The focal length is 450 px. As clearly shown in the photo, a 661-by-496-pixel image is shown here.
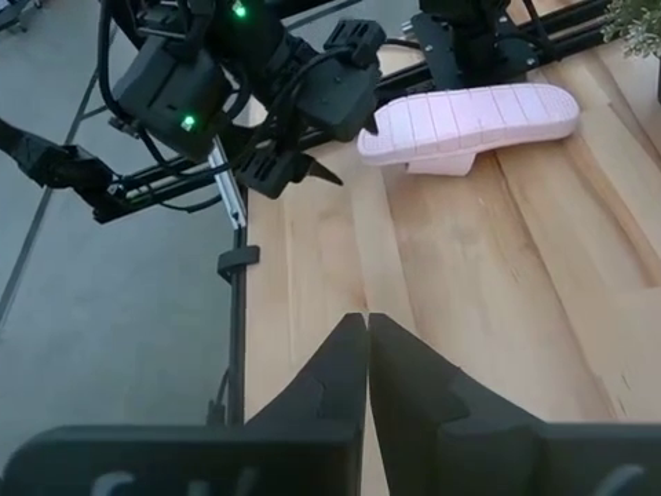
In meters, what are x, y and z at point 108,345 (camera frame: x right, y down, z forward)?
(-0.918, 0.400, 1.826)

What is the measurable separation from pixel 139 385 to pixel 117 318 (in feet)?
1.208

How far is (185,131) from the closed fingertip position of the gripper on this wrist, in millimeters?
252

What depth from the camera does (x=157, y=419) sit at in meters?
1.548

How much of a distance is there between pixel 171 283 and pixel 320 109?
66.90 inches

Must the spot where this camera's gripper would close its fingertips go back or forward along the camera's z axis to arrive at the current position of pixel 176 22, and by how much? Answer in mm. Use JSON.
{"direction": "forward", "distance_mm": 177}

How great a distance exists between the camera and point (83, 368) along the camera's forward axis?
1.806 meters

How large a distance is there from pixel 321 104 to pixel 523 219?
266 mm

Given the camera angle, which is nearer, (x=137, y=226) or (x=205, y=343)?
(x=205, y=343)

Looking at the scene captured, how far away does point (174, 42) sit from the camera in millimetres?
294

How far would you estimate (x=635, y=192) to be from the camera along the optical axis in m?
0.451

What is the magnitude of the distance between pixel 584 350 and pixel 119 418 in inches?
65.39

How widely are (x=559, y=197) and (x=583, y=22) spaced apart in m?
0.293

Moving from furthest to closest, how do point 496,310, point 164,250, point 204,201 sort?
point 164,250 > point 204,201 > point 496,310

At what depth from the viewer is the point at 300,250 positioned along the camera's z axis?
0.571 meters

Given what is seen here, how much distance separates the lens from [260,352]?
1.674 ft

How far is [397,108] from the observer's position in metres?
0.545

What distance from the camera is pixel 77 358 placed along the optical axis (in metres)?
1.850

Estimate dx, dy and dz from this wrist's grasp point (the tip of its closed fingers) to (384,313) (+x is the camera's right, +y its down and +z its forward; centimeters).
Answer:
(4.8, 5.1, 37.2)

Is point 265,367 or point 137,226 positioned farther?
point 137,226

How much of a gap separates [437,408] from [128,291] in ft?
6.903

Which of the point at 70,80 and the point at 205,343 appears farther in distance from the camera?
the point at 70,80

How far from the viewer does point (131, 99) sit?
29.4 centimetres

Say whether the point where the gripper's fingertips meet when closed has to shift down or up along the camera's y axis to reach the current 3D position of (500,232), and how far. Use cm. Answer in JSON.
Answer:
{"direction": "up", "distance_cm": 3.7}

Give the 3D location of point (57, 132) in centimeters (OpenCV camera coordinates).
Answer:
(-195.7, -82.3, 317.2)

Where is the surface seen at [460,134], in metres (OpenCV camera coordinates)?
(0.144, -0.126, 0.497)

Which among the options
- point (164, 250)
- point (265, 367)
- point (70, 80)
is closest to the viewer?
point (265, 367)
